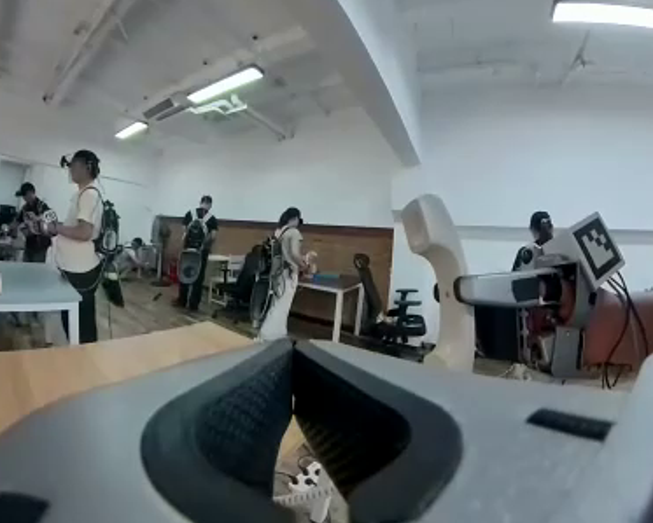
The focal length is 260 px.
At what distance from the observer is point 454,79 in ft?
8.507

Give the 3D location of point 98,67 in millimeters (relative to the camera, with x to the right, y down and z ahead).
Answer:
(-3305, -2771, 2333)

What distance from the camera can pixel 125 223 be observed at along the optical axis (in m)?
4.810

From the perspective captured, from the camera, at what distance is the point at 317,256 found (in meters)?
3.750

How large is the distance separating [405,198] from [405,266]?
788mm

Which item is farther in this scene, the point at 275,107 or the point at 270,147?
the point at 270,147

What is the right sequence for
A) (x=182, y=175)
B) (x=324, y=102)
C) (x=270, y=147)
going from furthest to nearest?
1. (x=182, y=175)
2. (x=270, y=147)
3. (x=324, y=102)

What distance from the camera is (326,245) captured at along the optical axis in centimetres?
369.2

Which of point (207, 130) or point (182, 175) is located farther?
point (182, 175)

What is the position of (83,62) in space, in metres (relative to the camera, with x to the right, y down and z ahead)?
(-3.252, -2.607, 2.000)

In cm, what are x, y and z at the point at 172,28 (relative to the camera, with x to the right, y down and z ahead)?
(-166.4, -256.8, 191.5)

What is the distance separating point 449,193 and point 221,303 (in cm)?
353.2

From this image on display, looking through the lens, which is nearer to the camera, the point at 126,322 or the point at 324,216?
the point at 126,322

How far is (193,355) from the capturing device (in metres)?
0.891

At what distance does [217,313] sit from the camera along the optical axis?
3528 millimetres

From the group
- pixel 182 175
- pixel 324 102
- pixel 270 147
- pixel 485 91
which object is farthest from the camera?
pixel 182 175

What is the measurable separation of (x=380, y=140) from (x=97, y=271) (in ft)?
11.329

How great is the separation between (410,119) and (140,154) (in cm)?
579.6

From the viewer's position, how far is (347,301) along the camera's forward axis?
3.631 m

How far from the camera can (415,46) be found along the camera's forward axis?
218.4 centimetres

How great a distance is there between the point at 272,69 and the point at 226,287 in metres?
3.031

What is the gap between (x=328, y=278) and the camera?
3.269 metres

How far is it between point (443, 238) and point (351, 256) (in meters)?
3.335
